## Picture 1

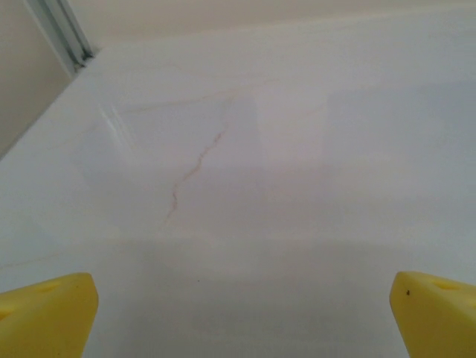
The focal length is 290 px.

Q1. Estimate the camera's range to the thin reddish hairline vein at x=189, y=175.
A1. 22.0 cm

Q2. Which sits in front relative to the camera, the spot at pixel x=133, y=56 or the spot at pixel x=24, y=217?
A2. The spot at pixel x=24, y=217

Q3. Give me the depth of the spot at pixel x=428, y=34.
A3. 32.1 cm

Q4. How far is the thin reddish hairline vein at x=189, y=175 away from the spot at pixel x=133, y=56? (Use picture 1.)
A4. 25.3 cm

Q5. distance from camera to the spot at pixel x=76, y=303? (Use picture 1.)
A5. 8.7 cm

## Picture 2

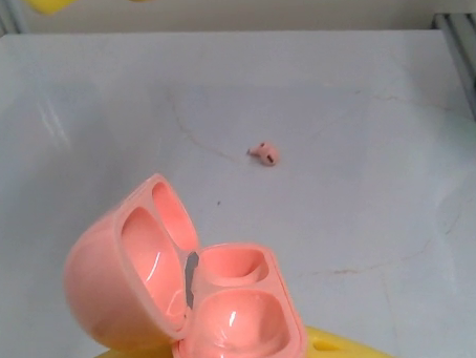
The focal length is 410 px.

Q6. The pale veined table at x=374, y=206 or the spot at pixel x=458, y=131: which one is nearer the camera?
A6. The pale veined table at x=374, y=206

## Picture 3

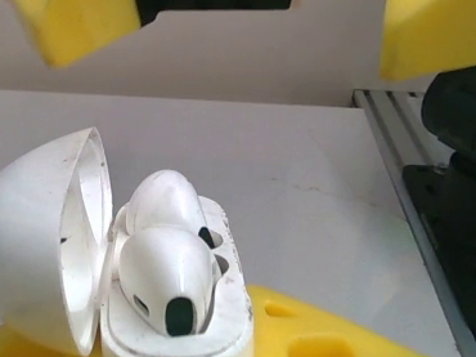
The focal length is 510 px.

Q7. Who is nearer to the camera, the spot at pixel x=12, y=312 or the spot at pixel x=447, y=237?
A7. The spot at pixel x=12, y=312

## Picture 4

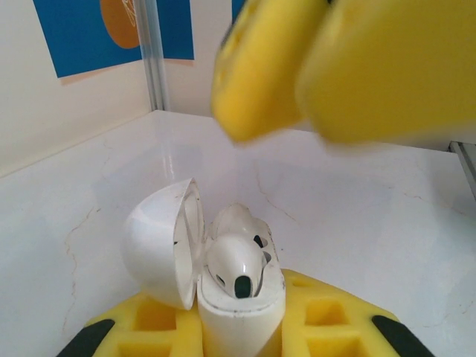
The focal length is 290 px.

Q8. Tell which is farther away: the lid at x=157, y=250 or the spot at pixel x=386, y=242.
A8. The spot at pixel x=386, y=242

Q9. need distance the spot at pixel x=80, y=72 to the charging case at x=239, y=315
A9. 70.0 cm

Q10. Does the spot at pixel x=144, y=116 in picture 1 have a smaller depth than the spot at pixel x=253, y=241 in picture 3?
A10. Yep

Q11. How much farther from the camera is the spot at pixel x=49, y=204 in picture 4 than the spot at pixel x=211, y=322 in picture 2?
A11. 34.9 cm

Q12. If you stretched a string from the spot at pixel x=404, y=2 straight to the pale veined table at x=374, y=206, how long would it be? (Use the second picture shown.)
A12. 42.9 cm

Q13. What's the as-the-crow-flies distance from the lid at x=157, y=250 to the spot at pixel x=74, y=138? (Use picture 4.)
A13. 67.6 cm

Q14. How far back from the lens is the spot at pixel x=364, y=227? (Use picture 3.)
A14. 44.3 cm

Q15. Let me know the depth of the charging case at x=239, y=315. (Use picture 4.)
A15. 5.8 cm

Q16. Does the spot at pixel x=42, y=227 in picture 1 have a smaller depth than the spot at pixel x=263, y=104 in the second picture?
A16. Yep

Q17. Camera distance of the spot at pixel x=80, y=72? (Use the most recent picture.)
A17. 61.7 cm

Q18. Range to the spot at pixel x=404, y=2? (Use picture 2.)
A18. 61.3 cm

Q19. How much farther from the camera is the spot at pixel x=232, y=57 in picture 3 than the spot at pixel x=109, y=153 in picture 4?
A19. 11.6 cm

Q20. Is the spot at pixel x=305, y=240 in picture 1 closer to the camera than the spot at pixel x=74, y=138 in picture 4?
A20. Yep

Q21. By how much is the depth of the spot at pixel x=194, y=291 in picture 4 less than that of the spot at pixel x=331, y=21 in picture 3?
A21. 58.9 cm

